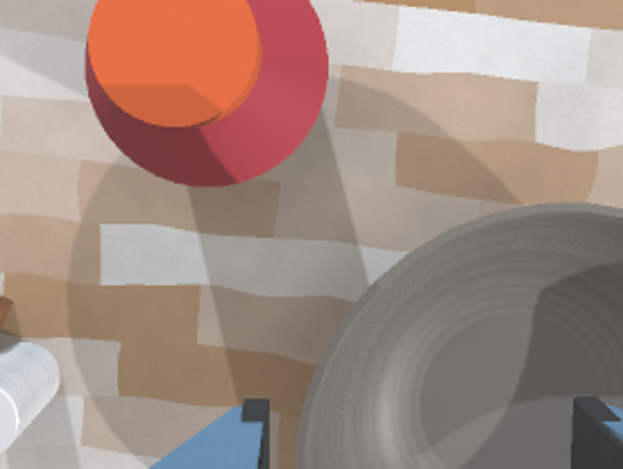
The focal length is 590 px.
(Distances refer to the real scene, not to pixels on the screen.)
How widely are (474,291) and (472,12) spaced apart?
0.369ft

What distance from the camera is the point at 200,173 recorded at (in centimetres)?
14.1

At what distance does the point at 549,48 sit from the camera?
235 mm

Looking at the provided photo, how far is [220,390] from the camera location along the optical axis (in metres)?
0.257

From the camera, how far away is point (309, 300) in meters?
0.251

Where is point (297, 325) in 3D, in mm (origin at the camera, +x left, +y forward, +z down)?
(6, 253, 36)

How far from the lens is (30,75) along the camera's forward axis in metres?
0.231

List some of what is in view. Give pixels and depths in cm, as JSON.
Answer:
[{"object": "bowl", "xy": [485, 442], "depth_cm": 26.0}, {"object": "bottle", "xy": [202, 62], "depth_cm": 10.2}]

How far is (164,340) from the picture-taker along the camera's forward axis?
25.2cm

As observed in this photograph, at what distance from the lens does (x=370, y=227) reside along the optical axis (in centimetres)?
24.6

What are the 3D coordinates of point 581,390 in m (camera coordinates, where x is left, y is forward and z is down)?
(-0.112, 0.257, 0.063)

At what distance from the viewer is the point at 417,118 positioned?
0.239m
